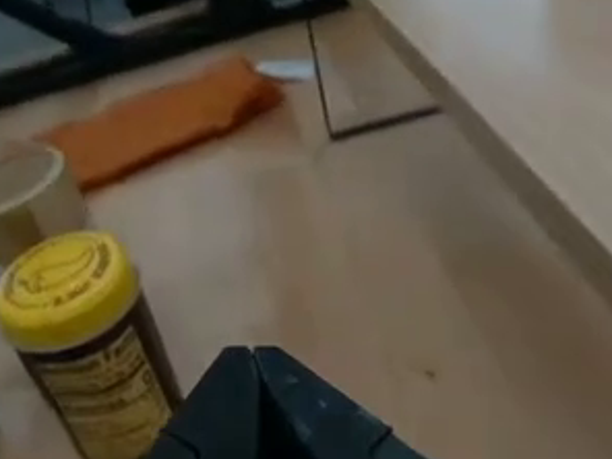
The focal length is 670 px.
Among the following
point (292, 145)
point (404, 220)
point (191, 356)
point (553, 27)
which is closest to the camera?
point (553, 27)

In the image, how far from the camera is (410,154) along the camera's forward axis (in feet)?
1.46

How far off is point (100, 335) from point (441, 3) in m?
0.16

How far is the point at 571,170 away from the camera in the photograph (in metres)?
0.14

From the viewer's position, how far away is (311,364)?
0.31 metres

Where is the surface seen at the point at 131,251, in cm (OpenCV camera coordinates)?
(-11.2, 1.4, 41.4)

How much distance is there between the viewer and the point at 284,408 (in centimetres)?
8.1

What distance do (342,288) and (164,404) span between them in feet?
0.44

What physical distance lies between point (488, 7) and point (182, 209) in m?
0.26

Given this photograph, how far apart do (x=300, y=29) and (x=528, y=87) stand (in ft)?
1.75

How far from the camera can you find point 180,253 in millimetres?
402

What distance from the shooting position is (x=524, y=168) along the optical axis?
14.9 cm

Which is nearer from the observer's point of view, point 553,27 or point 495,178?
point 553,27

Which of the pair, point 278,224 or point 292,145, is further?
point 292,145

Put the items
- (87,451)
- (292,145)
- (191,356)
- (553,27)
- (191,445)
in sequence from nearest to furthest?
(191,445) < (553,27) < (87,451) < (191,356) < (292,145)

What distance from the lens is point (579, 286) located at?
1.064ft

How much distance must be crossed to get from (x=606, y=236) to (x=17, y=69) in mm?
737

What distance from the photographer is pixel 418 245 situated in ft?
1.21

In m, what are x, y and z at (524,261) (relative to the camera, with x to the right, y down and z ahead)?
(0.103, 0.016, 0.345)

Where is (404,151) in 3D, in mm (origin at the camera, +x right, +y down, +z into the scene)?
(60, -49, 450)

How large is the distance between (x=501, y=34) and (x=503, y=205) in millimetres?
189

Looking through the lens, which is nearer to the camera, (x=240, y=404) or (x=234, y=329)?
(x=240, y=404)

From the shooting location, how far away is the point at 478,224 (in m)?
0.37
